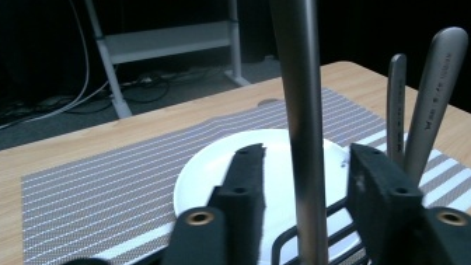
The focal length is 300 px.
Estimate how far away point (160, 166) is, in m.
0.357
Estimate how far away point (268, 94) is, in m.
0.514
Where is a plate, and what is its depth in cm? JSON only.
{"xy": [202, 173], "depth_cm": 33.4}
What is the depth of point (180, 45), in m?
1.727
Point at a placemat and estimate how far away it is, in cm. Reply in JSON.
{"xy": [100, 213], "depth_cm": 29.7}
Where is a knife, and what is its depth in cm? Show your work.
Location: (447, 46)
Edges: (417, 98), (445, 107)
Size in the image = √((445 − 417)² + (107 − 98)²) = 29 px
Physical size ≈ 1.1 cm
Distance from the camera = focal length × physical size / size in the image = 300 × 1.1 / 29 = 11.4 cm
